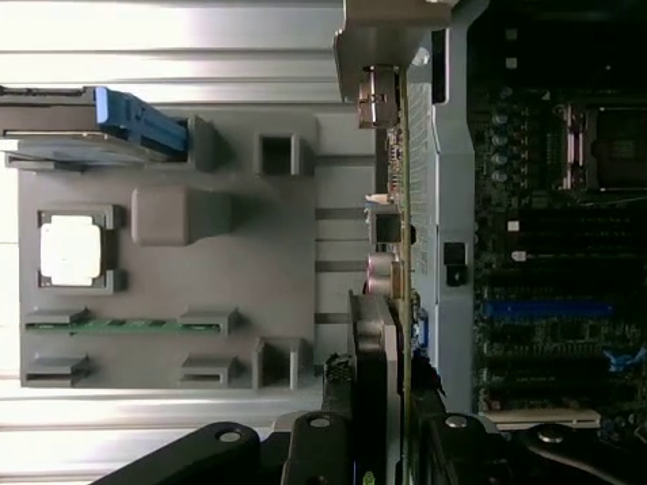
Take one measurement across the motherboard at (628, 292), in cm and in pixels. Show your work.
Real size: about 30.5 cm
Edges: (628, 25), (628, 439)
Size in the image = 439 - 25 = 414 px
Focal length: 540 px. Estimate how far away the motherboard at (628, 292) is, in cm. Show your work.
Depth = focal length * real size / size in the image = 540 * 30.5 / 414 = 39.8 cm
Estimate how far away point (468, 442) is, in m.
0.098
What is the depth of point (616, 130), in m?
0.386
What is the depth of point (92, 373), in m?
0.396
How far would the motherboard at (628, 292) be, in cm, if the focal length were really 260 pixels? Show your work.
Depth = focal length * real size / size in the image = 260 * 30.5 / 414 = 19.2 cm
